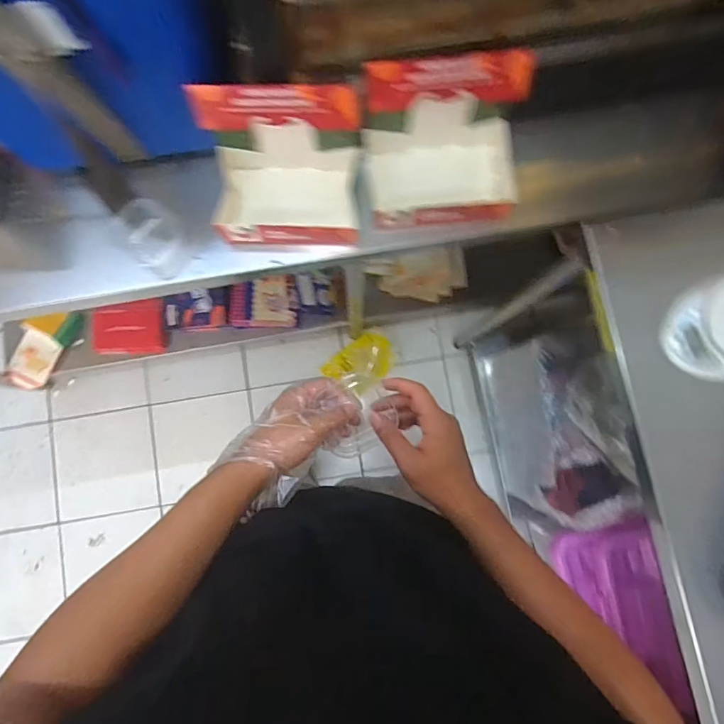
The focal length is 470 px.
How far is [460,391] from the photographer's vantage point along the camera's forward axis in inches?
56.71

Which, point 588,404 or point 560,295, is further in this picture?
point 560,295

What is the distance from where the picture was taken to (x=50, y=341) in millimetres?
1215

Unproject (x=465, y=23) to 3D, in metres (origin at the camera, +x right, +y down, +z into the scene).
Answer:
(0.111, -0.363, 0.503)

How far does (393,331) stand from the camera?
4.673 ft

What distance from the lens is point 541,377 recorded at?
0.959 metres

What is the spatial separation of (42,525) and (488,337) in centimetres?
137.7

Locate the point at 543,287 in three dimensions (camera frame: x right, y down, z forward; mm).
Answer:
(317, -131, 818)

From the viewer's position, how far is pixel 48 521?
1346 mm

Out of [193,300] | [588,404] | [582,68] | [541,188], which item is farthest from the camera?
[193,300]

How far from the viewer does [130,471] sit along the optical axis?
1382 mm

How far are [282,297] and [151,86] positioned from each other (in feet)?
2.401

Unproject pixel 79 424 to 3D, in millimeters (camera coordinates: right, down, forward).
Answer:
(-833, 183, 1379)

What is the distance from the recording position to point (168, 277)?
0.622m

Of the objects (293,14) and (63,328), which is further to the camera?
(63,328)

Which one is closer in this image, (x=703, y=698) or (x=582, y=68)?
(x=703, y=698)

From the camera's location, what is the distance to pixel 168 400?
4.648ft

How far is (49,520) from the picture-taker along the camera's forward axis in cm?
134.7

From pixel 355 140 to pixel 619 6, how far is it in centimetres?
31.4

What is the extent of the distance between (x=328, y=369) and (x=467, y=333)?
438mm

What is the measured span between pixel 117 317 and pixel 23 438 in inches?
21.07

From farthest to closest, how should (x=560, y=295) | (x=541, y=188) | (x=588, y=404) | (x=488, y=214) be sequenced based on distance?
(x=560, y=295) → (x=588, y=404) → (x=541, y=188) → (x=488, y=214)

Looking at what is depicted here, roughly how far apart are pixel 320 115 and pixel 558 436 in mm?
750
